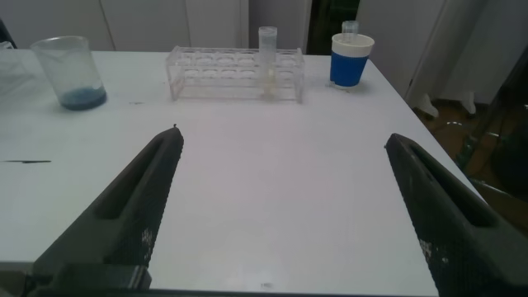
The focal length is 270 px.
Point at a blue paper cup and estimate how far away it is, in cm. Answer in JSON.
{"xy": [351, 53], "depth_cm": 48.5}
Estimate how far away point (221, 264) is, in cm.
25.4
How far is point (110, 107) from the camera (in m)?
0.468
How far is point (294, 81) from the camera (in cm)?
51.3
